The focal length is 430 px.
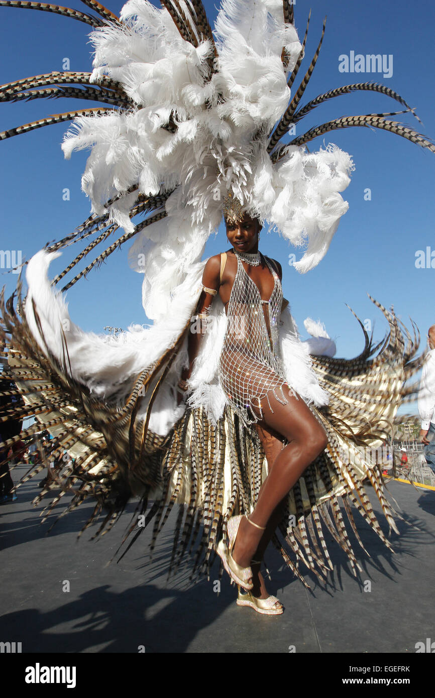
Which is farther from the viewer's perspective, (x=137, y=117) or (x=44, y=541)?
(x=44, y=541)

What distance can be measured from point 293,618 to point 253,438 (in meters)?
1.00

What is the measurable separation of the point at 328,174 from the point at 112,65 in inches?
51.6

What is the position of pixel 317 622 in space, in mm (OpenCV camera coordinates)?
(506, 1390, 2199)

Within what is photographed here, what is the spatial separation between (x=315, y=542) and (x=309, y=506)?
213mm

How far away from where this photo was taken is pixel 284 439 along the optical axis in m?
2.55

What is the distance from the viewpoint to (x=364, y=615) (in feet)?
7.38

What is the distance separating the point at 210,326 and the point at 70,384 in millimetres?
989

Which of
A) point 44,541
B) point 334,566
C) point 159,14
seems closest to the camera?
point 159,14

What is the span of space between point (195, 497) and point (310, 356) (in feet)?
4.23

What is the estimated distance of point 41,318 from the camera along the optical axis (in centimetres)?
220

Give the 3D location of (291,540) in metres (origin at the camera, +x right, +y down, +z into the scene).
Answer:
(0.43, 1.11, 2.51)

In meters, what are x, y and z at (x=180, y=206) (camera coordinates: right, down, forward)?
(-0.24, -0.93, 2.83)

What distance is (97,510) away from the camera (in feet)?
7.30

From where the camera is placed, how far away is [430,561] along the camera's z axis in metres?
3.07

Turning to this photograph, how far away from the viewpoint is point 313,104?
256cm

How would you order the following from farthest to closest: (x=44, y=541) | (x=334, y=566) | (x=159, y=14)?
(x=44, y=541) > (x=334, y=566) > (x=159, y=14)

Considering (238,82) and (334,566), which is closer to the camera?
(238,82)

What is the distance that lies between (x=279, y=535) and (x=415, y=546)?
123 cm

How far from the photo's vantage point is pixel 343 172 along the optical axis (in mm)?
2541

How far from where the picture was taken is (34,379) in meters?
2.17

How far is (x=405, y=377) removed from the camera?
9.01ft
